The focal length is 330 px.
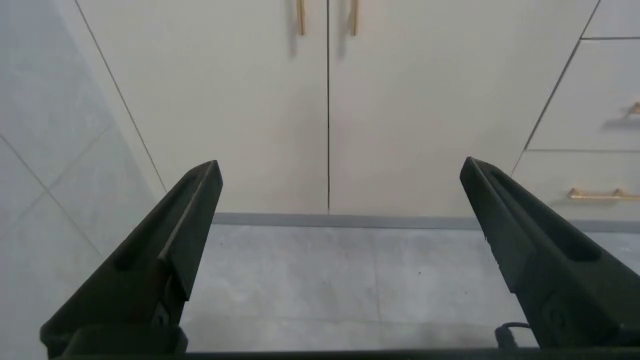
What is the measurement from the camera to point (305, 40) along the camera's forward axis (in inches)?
20.74

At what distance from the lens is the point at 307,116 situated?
24.53 inches

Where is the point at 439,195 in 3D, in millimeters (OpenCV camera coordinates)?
(282, 31, 753)

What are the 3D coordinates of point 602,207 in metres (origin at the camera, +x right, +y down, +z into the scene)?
(0.674, 0.060, 0.757)

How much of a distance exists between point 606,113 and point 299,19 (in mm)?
583

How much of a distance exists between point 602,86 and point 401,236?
1.723 ft

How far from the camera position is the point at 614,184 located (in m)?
0.709

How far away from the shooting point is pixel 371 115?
61.7cm

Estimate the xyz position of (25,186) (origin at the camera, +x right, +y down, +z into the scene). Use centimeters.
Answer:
(-43.2, 0.7, 47.7)

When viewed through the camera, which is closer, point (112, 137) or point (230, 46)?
point (230, 46)

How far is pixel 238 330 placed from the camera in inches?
27.97

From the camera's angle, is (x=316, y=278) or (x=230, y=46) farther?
(x=316, y=278)

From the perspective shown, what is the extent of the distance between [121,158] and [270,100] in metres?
0.337

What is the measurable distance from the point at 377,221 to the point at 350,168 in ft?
0.816

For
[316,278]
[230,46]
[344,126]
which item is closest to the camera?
[230,46]

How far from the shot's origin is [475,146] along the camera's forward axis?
656 mm

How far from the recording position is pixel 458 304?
74.0 cm

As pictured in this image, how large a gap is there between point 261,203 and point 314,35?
1.370 feet

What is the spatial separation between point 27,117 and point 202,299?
490 mm

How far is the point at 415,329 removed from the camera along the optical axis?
2.300ft

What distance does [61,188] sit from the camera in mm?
535

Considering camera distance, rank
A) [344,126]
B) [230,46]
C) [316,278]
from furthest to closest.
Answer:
[316,278] > [344,126] > [230,46]

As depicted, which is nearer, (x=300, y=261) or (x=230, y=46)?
(x=230, y=46)
